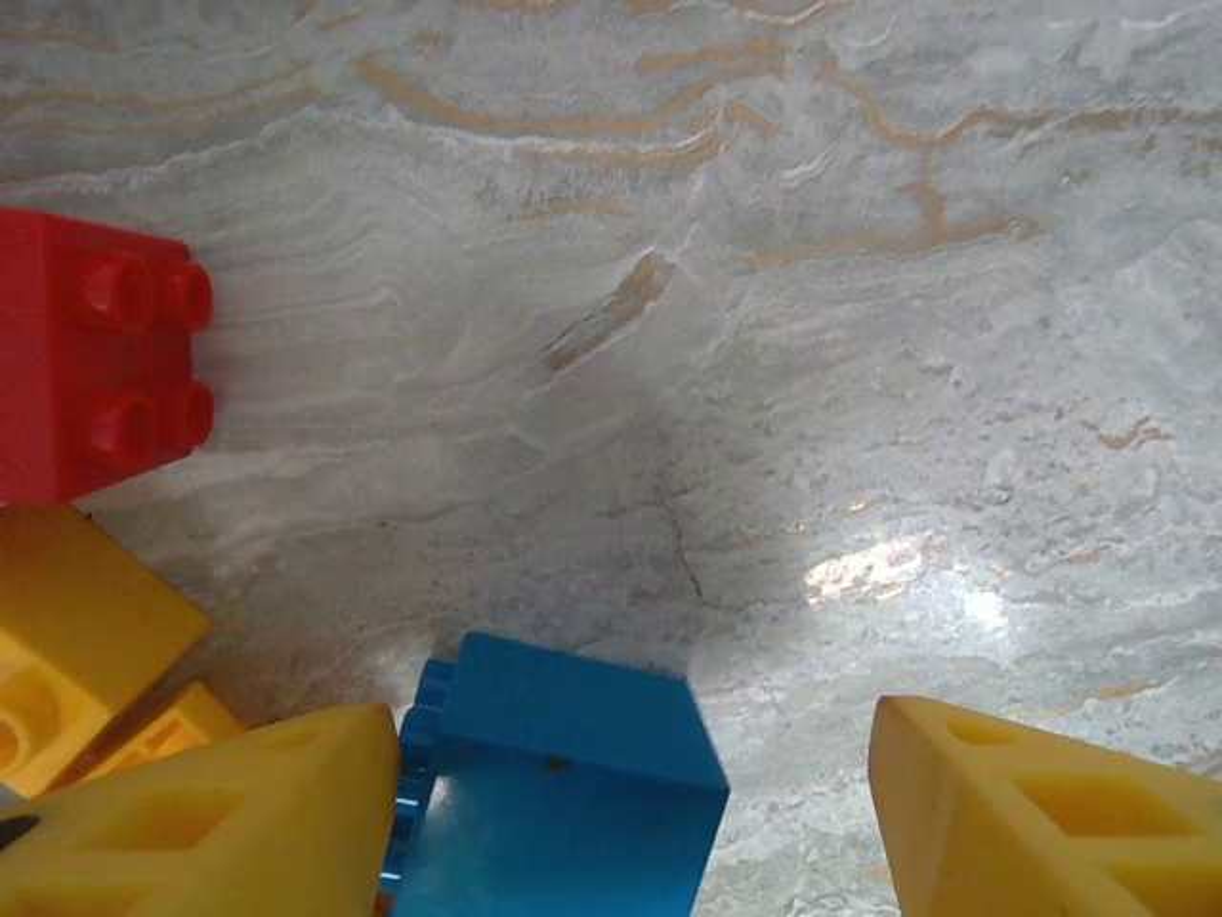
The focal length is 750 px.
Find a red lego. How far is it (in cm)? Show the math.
Location: (104, 306)
Opposite edges: (106, 228), (106, 484)
Span in pixels = 484 - 228 = 256 px
True span ≈ 3.0 cm
Depth = focal length · true span / span in pixels = 750 · 3.0 / 256 = 8.8 cm
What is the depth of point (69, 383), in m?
0.082
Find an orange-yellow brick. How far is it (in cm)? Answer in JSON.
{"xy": [96, 629], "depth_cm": 9.8}
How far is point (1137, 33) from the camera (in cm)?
11.4
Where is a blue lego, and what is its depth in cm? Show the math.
Location: (566, 791)
Opposite edges: (403, 770), (722, 811)
Span in pixels = √((722 - 403)² + (811 - 770)²) = 322 px
True span ≈ 4.1 cm
Depth = focal length · true span / span in pixels = 750 · 4.1 / 322 = 9.5 cm
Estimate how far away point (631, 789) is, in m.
0.093
